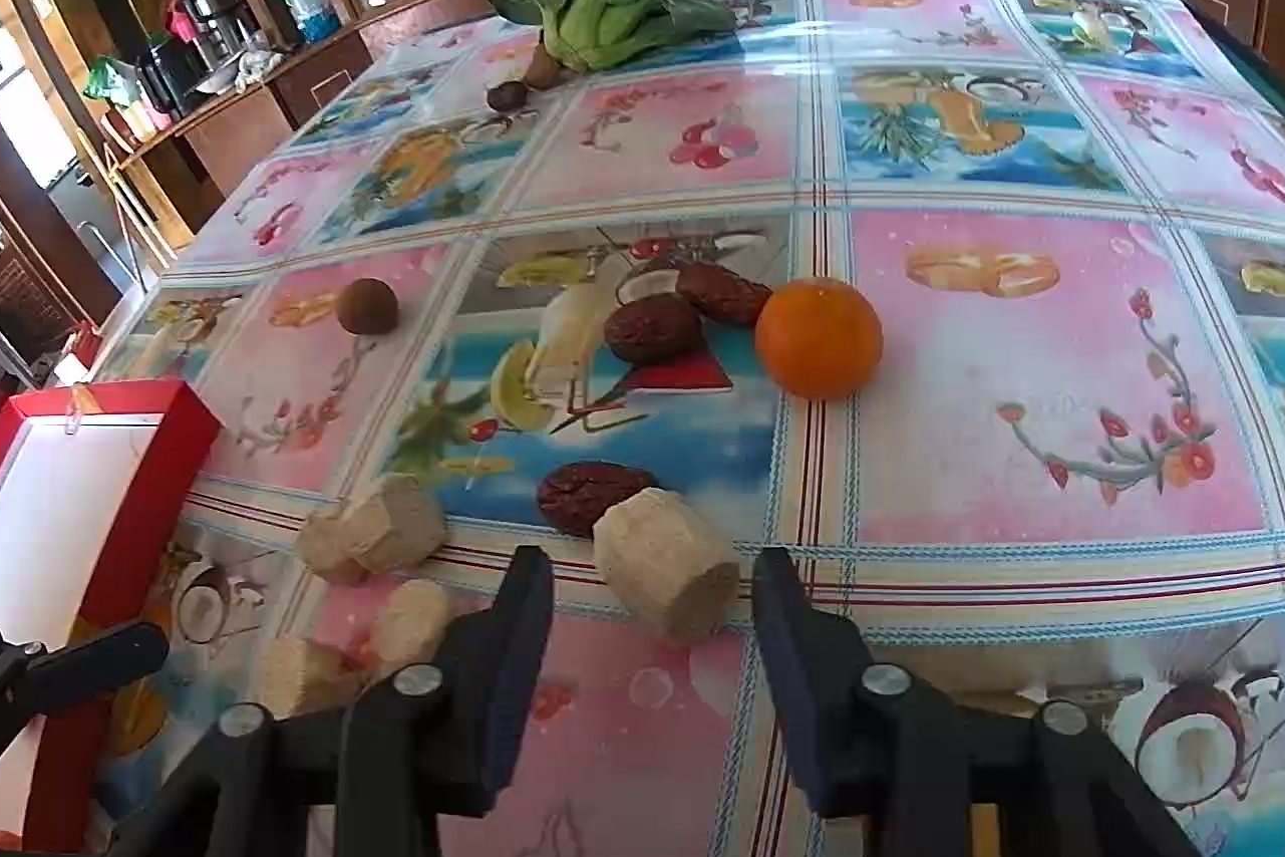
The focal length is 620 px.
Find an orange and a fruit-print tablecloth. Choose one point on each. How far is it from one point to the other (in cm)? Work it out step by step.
Orange: at (819, 338), depth ≈ 14.6 cm
Fruit-print tablecloth: at (1039, 366), depth ≈ 15.0 cm
Difference in the image plane ≈ 6.9 cm
Depth difference = 15.0 - 14.6 = 0.4 cm
Straight-line distance = √(difference in the image plane² + depth difference²) = √(6.9² + 0.4²) = 6.9 cm
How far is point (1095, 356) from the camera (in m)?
0.15
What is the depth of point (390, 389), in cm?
20.9
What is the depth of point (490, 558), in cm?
15.7
